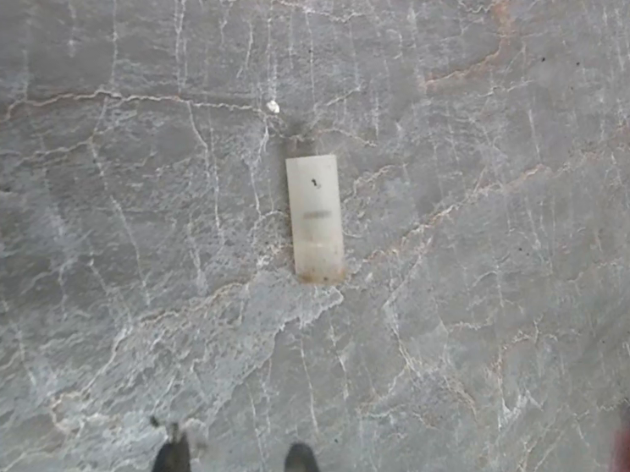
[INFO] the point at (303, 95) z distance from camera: 7in.
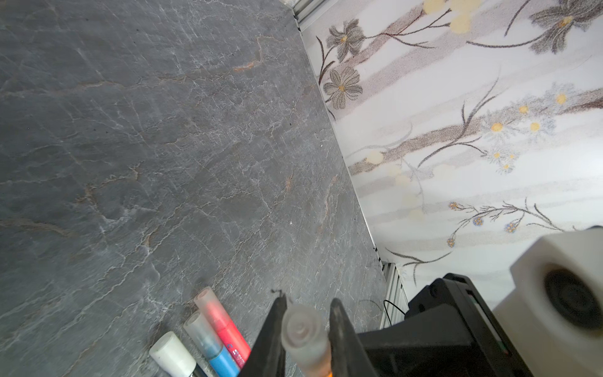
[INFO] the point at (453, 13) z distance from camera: 17in.
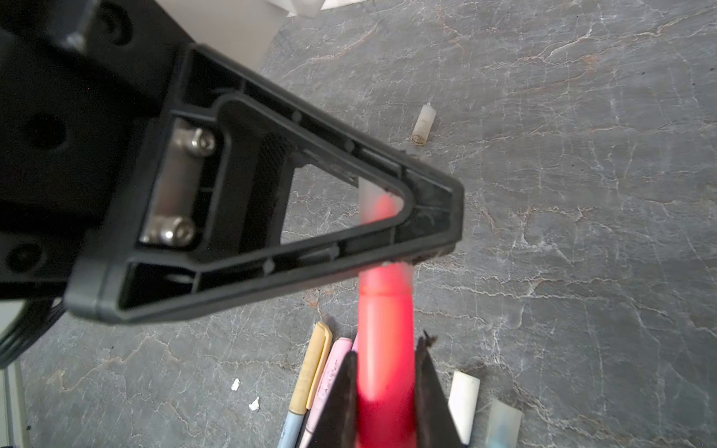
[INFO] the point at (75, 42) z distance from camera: 2in.
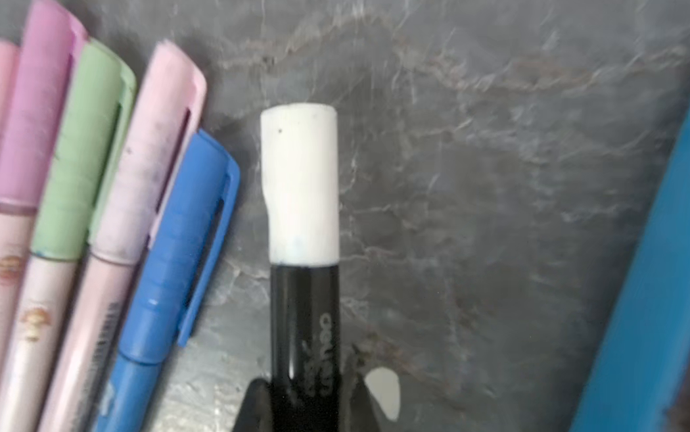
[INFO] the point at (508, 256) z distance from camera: 5in.
